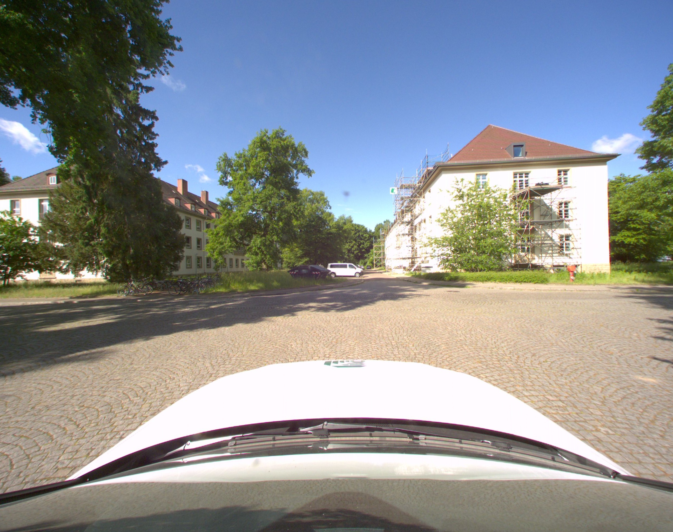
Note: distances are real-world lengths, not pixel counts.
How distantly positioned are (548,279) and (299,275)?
1807 cm

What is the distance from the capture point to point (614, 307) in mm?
7881

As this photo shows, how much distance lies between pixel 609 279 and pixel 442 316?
50.2ft

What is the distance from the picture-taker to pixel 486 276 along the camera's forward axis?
720 inches

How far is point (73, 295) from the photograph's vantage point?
1713 cm

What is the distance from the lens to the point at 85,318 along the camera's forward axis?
29.0ft

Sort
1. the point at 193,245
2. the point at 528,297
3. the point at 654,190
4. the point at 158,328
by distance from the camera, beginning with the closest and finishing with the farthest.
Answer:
the point at 158,328, the point at 528,297, the point at 654,190, the point at 193,245

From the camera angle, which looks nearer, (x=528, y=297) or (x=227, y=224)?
(x=528, y=297)

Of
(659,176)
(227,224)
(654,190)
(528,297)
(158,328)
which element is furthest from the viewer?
(227,224)

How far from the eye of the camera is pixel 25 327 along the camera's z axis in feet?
25.1

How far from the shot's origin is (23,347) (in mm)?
5462

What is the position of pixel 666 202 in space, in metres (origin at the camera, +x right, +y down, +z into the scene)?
(23.85, -4.48, 18.49)

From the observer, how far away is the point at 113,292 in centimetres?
1755

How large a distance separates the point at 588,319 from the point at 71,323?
1480cm

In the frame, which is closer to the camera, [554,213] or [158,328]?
[158,328]

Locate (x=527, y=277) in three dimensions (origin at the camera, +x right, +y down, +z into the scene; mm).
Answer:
(12205, 810, 16475)

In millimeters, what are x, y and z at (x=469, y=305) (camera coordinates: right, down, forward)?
(4523, 1435, 8883)

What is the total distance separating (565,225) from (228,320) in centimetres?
3366

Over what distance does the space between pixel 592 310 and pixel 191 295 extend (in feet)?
63.1

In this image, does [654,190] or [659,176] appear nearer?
[659,176]

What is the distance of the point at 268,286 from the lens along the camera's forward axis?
18.2 meters

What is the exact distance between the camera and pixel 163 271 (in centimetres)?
2858

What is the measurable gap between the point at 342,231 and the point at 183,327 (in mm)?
59329
